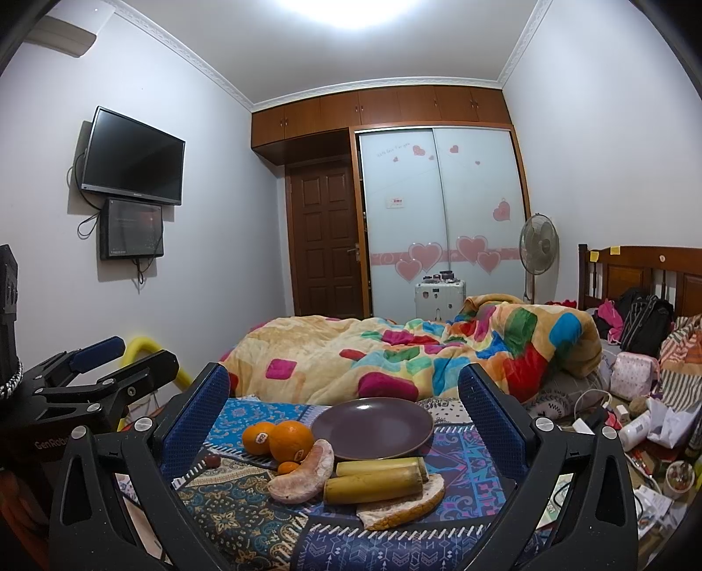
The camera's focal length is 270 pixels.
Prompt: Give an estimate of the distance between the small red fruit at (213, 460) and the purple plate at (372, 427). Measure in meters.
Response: About 0.26 meters.

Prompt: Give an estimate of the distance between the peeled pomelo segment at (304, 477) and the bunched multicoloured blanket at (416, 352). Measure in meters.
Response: About 0.65 meters.

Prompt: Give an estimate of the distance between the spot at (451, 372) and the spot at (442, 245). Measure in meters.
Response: About 1.66 meters.

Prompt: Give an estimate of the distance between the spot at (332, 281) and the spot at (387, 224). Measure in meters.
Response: About 1.01 meters.

